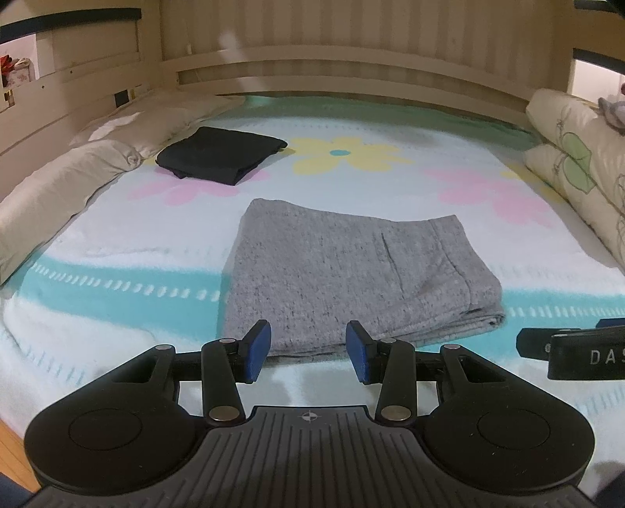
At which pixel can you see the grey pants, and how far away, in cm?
(344,270), 31.5 cm

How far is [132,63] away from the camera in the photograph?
84.4 cm

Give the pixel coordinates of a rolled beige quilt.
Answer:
[59,188]

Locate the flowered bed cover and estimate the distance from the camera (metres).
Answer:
(117, 242), 0.385 metres

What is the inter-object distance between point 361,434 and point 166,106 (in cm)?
115.8

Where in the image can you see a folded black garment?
(221, 154)

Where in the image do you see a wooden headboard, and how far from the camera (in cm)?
[352, 74], 101.5 cm

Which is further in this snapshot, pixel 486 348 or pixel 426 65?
pixel 426 65

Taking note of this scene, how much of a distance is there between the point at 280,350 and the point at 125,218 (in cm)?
38.6

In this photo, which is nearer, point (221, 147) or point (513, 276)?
point (513, 276)

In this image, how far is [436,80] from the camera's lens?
0.966 meters

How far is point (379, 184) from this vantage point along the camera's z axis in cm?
53.0

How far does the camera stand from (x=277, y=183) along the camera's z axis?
52.7 cm

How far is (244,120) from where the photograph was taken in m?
0.893

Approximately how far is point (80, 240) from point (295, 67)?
1.040 m

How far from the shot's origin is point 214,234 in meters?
0.403

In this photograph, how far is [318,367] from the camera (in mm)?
248

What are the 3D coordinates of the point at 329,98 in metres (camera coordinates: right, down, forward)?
(0.081, -0.674, 1.090)

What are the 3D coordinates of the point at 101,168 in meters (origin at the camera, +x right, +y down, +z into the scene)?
(-0.510, -0.226, 0.562)

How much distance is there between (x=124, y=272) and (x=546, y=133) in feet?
3.239

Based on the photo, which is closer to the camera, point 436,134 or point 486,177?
point 486,177

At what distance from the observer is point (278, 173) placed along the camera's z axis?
0.562 metres
